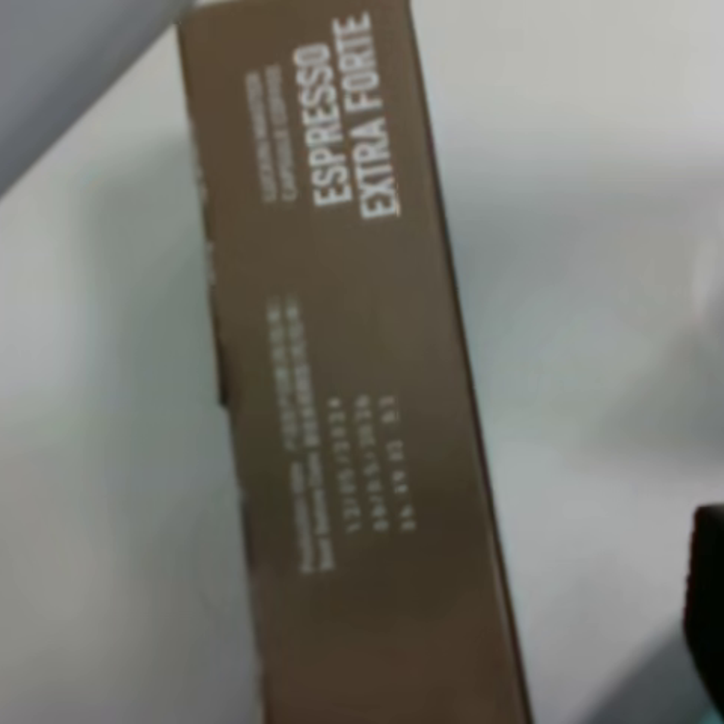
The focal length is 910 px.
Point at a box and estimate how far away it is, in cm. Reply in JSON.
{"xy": [353, 392], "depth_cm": 11.7}
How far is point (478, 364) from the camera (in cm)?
17.9
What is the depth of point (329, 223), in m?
0.12
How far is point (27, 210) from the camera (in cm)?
20.4
